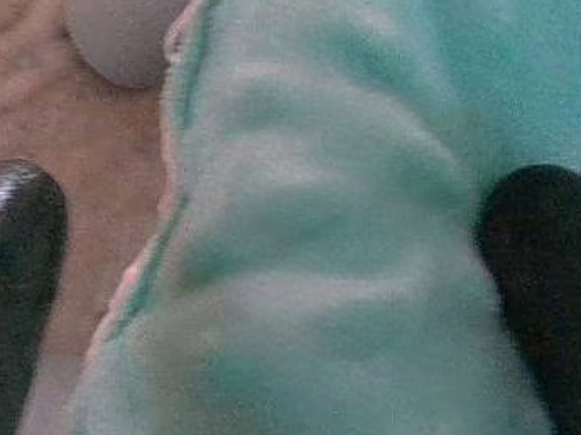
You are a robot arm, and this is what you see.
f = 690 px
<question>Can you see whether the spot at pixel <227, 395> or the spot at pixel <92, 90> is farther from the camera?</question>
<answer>The spot at pixel <92, 90></answer>
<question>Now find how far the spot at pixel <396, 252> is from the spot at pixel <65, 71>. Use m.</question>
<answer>Around 0.371 metres</answer>
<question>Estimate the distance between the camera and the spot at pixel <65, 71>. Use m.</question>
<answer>Around 0.415 metres</answer>
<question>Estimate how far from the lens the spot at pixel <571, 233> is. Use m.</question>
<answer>Around 0.084 metres</answer>
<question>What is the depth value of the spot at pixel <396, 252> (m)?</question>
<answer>Around 0.091 metres</answer>
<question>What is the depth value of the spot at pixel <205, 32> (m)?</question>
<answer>Around 0.105 metres</answer>
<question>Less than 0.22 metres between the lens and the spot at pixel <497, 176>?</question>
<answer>Yes</answer>
